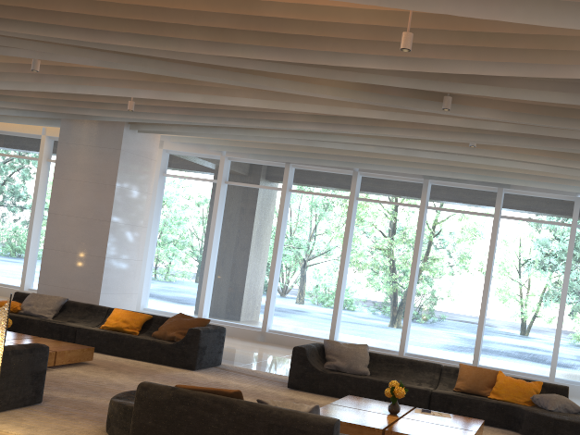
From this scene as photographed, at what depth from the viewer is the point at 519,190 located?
14550 millimetres

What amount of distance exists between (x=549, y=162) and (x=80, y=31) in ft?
20.9

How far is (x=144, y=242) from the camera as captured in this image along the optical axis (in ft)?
51.2

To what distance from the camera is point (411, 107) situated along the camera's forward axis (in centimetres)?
889

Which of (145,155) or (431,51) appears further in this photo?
(145,155)

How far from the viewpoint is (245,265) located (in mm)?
16433

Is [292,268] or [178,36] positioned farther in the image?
[292,268]

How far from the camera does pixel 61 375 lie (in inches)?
379

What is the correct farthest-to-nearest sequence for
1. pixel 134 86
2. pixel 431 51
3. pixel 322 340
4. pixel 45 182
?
pixel 45 182
pixel 322 340
pixel 134 86
pixel 431 51

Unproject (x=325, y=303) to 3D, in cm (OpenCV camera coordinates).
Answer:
(68, 166, 1581)

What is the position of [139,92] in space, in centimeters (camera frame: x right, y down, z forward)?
(-195, -162, 1103)

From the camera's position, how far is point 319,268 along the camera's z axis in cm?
1590

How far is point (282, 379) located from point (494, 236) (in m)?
5.34

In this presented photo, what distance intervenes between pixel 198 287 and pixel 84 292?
9.19 ft

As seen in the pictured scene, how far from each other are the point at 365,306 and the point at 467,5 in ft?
34.6

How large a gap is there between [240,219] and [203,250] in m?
1.00

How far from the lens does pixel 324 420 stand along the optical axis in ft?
19.9

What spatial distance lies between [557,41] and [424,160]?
7.78m

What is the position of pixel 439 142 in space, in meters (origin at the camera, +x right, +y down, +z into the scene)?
(2.09, -1.05, 11.40)

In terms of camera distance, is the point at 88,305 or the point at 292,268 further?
the point at 292,268

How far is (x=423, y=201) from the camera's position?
1512cm

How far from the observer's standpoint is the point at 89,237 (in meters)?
14.6

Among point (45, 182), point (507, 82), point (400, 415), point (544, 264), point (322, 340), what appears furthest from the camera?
point (45, 182)
